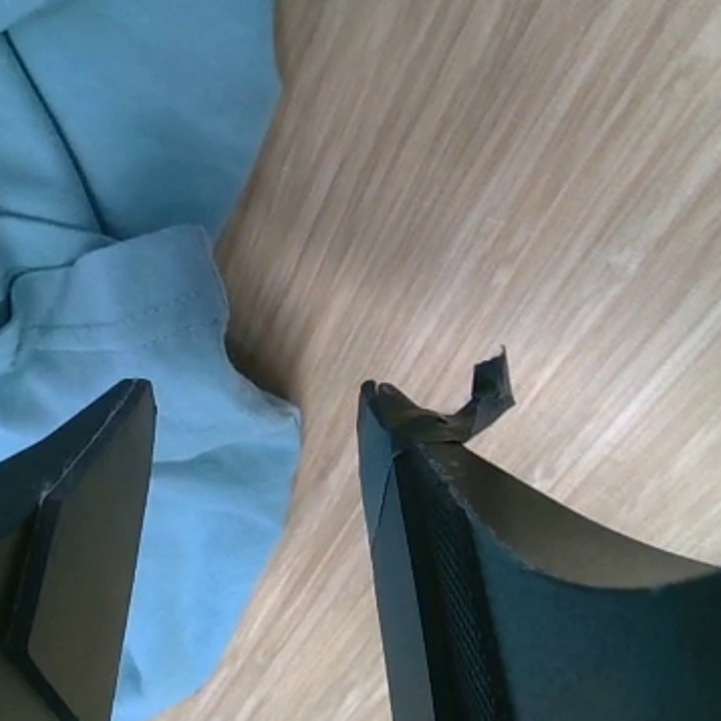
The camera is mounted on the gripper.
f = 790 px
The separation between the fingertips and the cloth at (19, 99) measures 4 inches.
